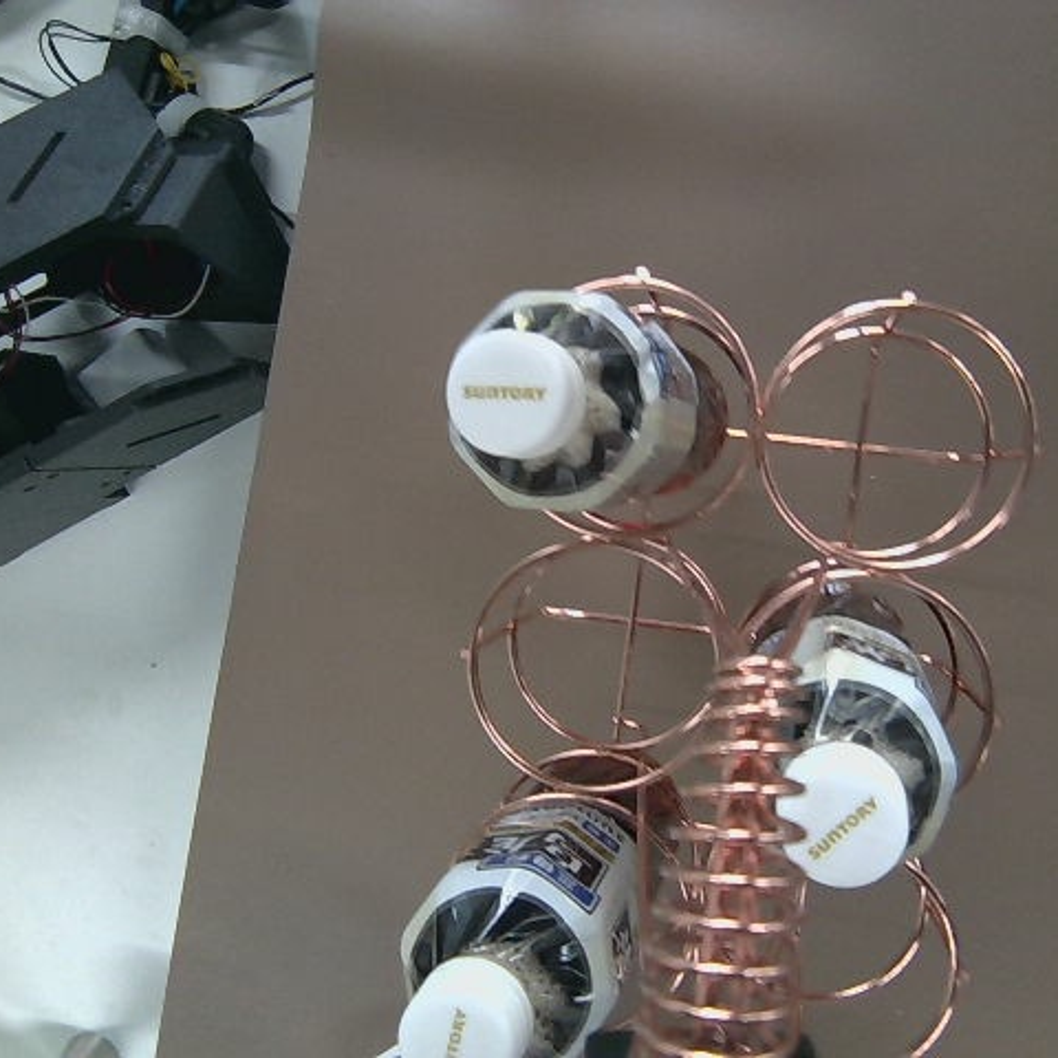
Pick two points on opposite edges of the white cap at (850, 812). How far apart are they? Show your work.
Real span ≈ 3.0 cm
Edge pixels: (798, 824), (907, 800)
Apparent span = √((907 - 798)² + (824 - 800)²) = 112 px
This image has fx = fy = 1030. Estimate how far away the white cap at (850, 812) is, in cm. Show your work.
Distance = focal length · real span / apparent span = 1030 · 3.0 / 112 = 27.6 cm
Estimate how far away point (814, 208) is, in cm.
46.1
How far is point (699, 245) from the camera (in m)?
0.469
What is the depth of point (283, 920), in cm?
51.3
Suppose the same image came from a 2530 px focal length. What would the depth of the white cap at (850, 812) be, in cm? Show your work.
Distance = focal length · real span / apparent span = 2530 · 3.0 / 112 = 67.8 cm
